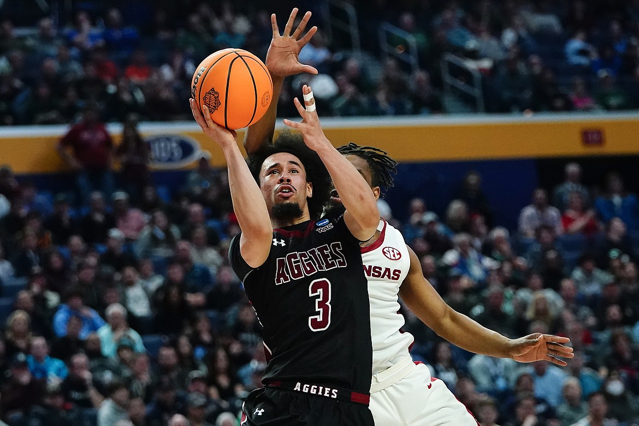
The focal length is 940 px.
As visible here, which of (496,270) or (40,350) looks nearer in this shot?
(40,350)

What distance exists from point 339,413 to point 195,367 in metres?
6.06

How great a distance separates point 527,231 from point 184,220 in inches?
229

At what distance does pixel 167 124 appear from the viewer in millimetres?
15367

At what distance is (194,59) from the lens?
1598 centimetres

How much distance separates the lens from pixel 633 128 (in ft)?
61.6

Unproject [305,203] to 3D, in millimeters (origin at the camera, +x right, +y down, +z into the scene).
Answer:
(-76, -50, 4918)

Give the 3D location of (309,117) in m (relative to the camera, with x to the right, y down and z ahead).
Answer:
(-0.05, -0.44, 4.30)

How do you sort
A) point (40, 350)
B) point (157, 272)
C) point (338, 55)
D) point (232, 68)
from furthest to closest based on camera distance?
point (338, 55) > point (157, 272) > point (40, 350) > point (232, 68)

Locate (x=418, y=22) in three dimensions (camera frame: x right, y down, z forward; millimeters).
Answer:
(2027, -3924, 19281)

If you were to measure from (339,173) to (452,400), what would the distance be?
1.53m

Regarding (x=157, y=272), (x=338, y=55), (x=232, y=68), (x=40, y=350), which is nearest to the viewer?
(x=232, y=68)

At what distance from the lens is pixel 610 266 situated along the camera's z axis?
14.5 meters

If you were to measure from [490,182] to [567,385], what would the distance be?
778 centimetres

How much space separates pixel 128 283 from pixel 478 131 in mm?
8624

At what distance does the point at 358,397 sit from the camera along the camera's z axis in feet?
14.9

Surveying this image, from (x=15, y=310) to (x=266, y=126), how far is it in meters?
6.20

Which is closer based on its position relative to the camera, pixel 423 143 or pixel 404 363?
pixel 404 363

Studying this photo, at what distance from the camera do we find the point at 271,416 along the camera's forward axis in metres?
4.48

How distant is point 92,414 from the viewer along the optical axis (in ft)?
30.7

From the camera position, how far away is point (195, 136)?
51.2 feet

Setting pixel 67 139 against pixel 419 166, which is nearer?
pixel 67 139

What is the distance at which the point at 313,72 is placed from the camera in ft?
15.9
